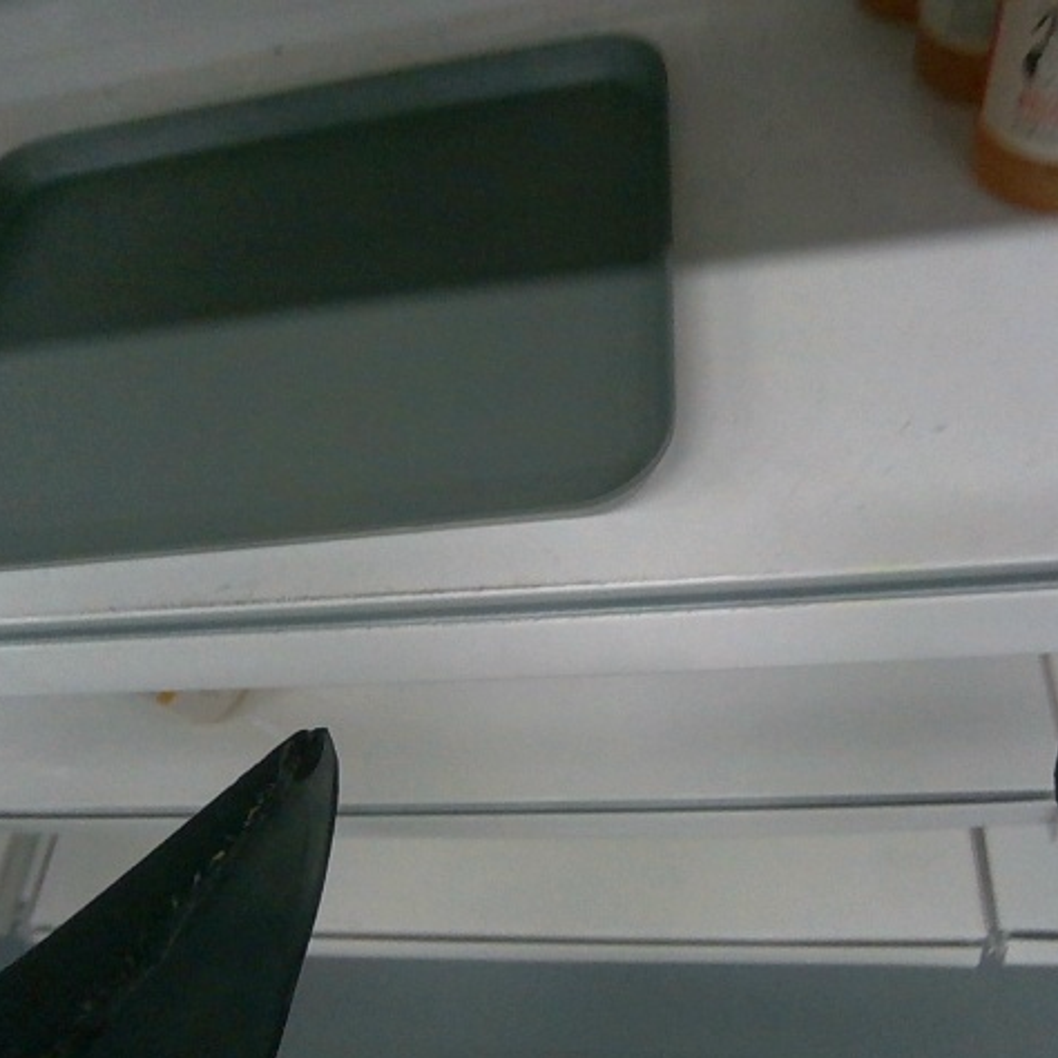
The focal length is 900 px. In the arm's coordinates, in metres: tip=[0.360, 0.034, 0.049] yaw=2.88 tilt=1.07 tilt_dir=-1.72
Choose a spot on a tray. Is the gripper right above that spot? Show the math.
Tray: pixel (306, 335)
Going straight down, the gripper lands at: (756, 932)
Error right in the picture: about -0.158 m
Error up in the picture: about 0.218 m
Picture right, in the arm's axes = (cos(yaw), sin(yaw)) = (cos(2.88), sin(2.88)) = (-0.966, 0.259)
Picture up, in the arm's axes = (-sin(yaw), cos(yaw)) = (-0.259, -0.966)
Move = error right * picture right + error up * picture up = -0.158 * (-0.966, 0.259) + 0.218 * (-0.259, -0.966) = (0.096, -0.252) m
Target = tip + move = (0.360, 0.034) + (0.096, -0.252) = (0.456, -0.218) m
Length of the move = sqrt(0.096^2 + (-0.252)^2) = 0.270 m
Lined up (within 0.02 m)? 0.270 >= 0.02, so no
